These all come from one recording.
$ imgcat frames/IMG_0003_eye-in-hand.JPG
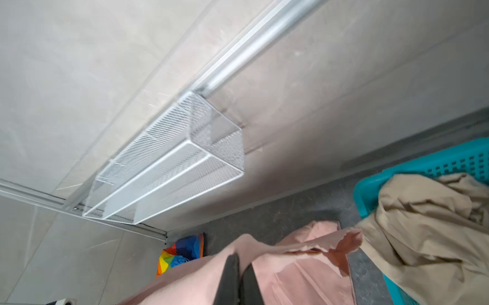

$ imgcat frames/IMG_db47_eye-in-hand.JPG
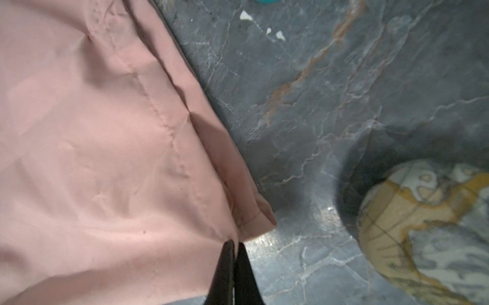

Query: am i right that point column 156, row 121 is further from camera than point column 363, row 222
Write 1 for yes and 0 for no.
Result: 1
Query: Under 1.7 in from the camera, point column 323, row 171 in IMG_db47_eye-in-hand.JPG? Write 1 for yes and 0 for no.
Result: 0
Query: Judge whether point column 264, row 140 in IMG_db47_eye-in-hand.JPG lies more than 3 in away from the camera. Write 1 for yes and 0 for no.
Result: 1
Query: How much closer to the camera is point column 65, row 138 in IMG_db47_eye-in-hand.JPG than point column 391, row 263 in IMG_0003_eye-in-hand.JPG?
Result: 6.3 in
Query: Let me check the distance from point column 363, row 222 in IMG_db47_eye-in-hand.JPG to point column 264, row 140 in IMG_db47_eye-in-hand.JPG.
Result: ~2.6 in
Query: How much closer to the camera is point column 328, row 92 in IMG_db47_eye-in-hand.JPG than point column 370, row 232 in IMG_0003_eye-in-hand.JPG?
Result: 8.9 in
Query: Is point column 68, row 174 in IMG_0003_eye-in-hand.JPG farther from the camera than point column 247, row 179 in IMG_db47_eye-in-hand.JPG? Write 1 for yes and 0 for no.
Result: 1
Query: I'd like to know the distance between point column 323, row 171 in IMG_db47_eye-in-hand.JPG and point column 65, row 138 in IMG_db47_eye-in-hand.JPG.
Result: ~7.5 in
